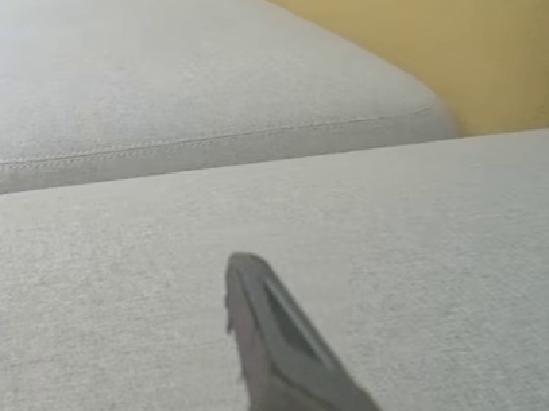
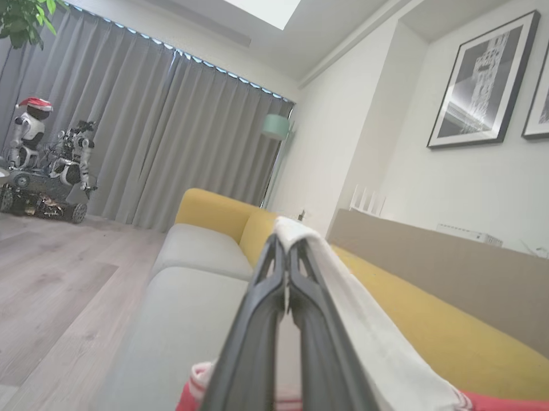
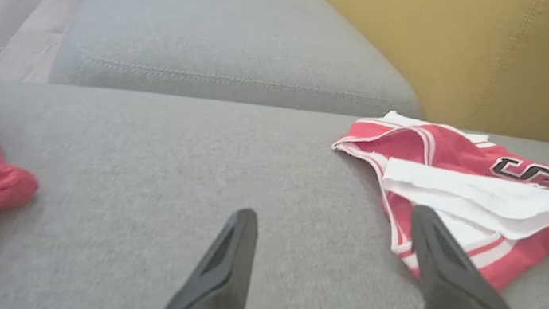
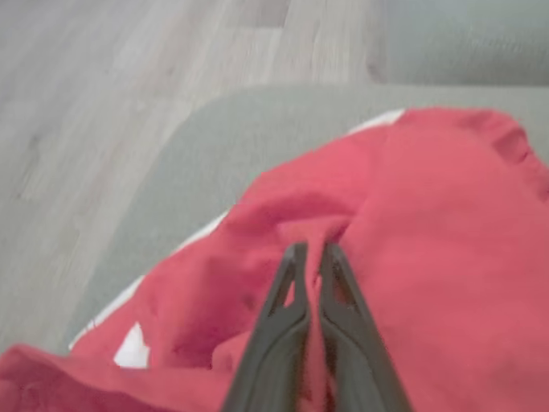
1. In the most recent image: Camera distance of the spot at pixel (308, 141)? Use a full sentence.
Seen from the camera, the spot at pixel (308, 141) lies at a depth of 0.284m.
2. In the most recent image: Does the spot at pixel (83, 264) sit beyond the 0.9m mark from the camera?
no
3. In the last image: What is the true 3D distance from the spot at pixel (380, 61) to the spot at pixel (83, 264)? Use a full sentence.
The estimated distance from the spot at pixel (83, 264) to the spot at pixel (380, 61) is 0.782m.
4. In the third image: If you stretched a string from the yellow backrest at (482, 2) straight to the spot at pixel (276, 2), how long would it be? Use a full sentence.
Between the yellow backrest at (482, 2) and the spot at pixel (276, 2), the distance is 0.395m.
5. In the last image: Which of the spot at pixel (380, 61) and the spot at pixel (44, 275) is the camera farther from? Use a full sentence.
In terms of distance to the camera, between the spot at pixel (380, 61) and the spot at pixel (44, 275) the larger belongs to the spot at pixel (380, 61).
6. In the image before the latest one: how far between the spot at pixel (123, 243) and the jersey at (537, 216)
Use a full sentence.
A straight line from the spot at pixel (123, 243) to the jersey at (537, 216) would be 0.263m long.
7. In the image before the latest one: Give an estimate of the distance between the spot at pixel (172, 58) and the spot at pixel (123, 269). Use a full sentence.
The distance separating the spot at pixel (172, 58) and the spot at pixel (123, 269) is roughly 0.390m.
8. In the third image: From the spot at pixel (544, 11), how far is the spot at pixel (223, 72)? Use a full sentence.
The vector from the spot at pixel (544, 11) to the spot at pixel (223, 72) has a length of 0.470m.
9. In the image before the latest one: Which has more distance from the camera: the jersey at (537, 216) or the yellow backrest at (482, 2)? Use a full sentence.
Between the jersey at (537, 216) and the yellow backrest at (482, 2), the one that lies farther from the camera is the yellow backrest.
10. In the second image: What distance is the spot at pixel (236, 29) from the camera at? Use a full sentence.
Seen from the camera, the spot at pixel (236, 29) lies at a depth of 3.067m.
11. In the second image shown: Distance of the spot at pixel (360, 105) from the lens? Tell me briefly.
The scene depth at the spot at pixel (360, 105) is 1.917m.
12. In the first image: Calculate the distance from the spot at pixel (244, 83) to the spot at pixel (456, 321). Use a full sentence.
As the crow flies, the spot at pixel (244, 83) to the spot at pixel (456, 321) is 0.443m.
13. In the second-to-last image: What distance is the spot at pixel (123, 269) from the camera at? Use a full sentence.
Measured from the camera, the spot at pixel (123, 269) is 0.202m away.
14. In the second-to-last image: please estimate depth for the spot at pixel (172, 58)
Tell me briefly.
The scene depth at the spot at pixel (172, 58) is 0.543m.
